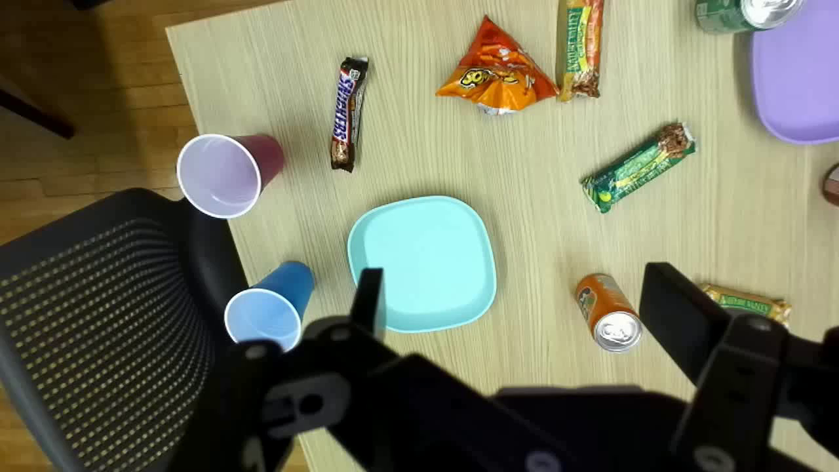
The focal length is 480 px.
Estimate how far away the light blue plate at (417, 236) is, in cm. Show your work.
Actual span ≈ 18.7 cm
Edge pixels: (409, 199), (435, 329)
Span in pixels = √((435 - 409)² + (329 - 199)²) = 133 px
Distance = focal length × actual span / span in pixels = 480 × 18.7 / 133 = 67.5 cm
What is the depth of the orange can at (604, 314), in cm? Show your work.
Actual span ≈ 5.4 cm
Edge pixels: (587, 324), (628, 301)
Span in pixels = √((628 - 587)² + (324 - 301)²) = 47 px
Distance = focal length × actual span / span in pixels = 480 × 5.4 / 47 = 55.1 cm
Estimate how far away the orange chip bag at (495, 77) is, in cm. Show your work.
Actual span ≈ 9.4 cm
Edge pixels: (463, 57), (535, 102)
Span in pixels = √((535 - 463)² + (102 - 57)²) = 85 px
Distance = focal length × actual span / span in pixels = 480 × 9.4 / 85 = 53.1 cm
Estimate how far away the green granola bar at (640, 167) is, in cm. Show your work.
Actual span ≈ 3.9 cm
Edge pixels: (631, 153), (649, 180)
Span in pixels = √((649 - 631)² + (180 - 153)²) = 32 px
Distance = focal length × actual span / span in pixels = 480 × 3.9 / 32 = 58.5 cm
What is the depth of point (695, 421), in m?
0.08
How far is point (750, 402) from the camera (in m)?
0.09
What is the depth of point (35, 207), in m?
1.57
